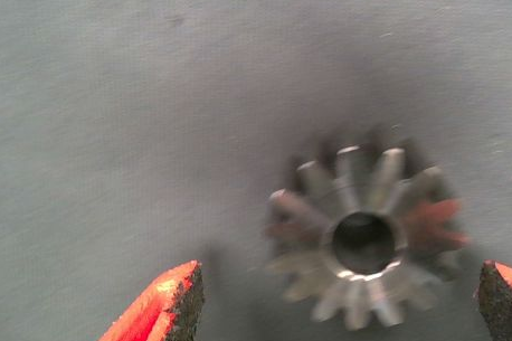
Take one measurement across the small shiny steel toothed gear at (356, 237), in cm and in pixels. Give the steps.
Actual size ≈ 4.0 cm
Edges: (272, 237), (466, 237)
Apparent size = 466 - 272 = 194 px
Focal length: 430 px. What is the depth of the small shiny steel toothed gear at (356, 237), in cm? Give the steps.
Depth = focal length · actual size / apparent size = 430 · 4.0 / 194 = 8.9 cm
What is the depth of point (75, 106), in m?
0.11
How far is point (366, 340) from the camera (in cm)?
12.4
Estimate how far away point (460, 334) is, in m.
0.12
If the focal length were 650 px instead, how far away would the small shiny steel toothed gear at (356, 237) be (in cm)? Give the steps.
Depth = focal length · actual size / apparent size = 650 · 4.0 / 194 = 13.4 cm
